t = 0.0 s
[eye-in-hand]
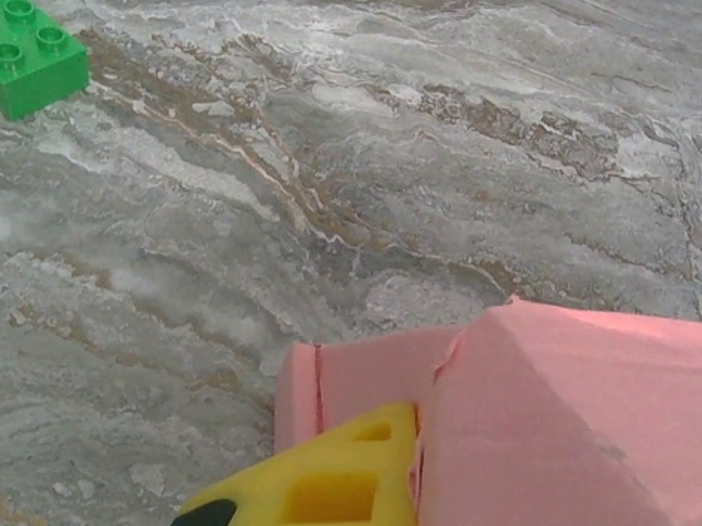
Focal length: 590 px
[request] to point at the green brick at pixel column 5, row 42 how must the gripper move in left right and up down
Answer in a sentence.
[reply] The offset is 140 millimetres left and 43 millimetres up.
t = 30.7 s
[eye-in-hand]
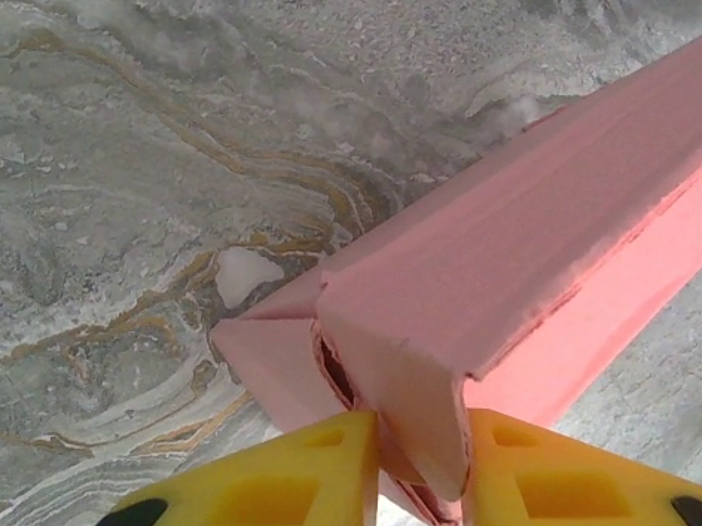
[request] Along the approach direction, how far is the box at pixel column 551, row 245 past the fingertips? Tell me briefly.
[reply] Roughly 5 millimetres.
